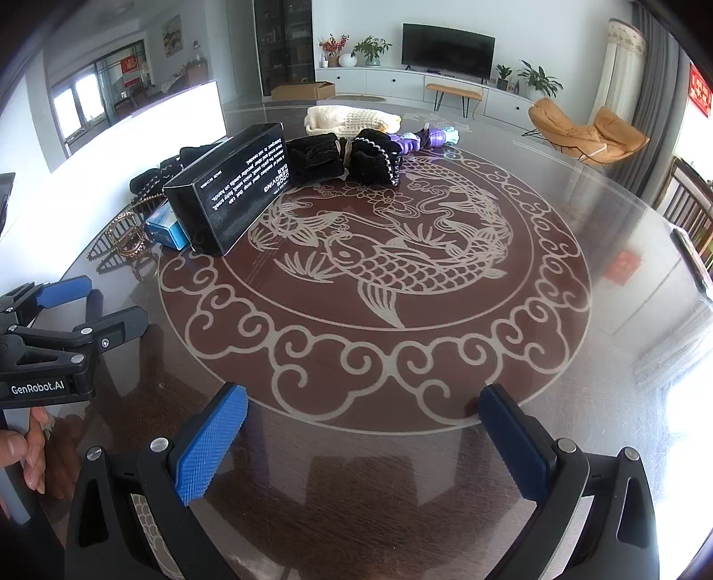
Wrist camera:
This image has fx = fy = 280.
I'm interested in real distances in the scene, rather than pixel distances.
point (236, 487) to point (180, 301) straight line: 11.4 centimetres.
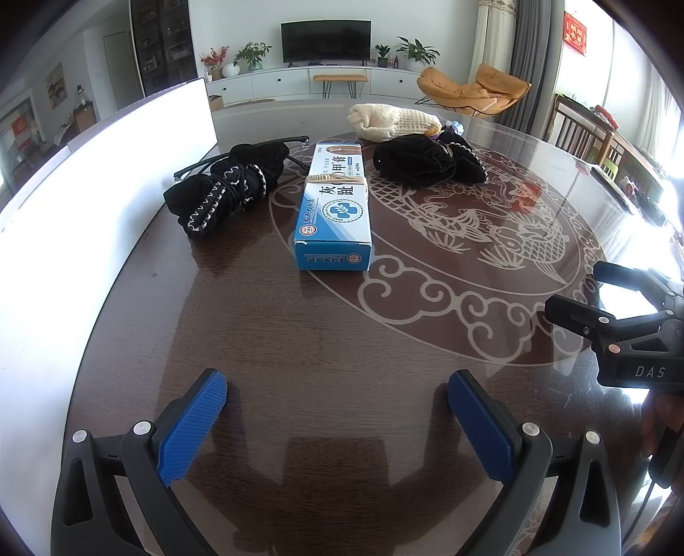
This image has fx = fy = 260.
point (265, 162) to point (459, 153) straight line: 17.1 centimetres.
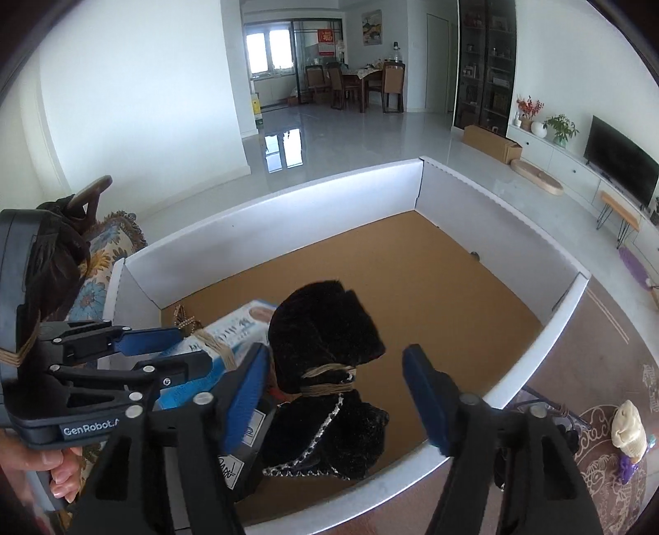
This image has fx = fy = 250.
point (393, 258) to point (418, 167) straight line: 14.5 centimetres.
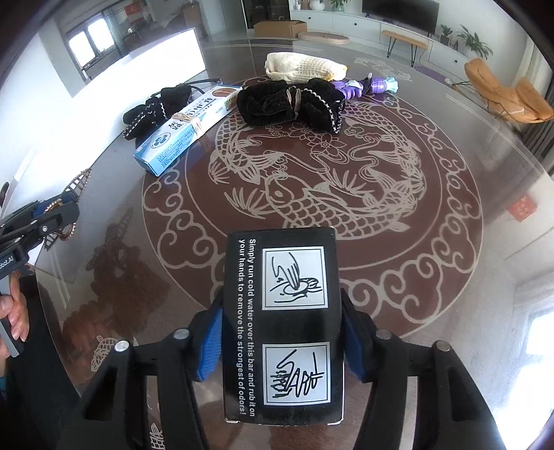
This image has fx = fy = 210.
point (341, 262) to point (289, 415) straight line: 9.7 centimetres.
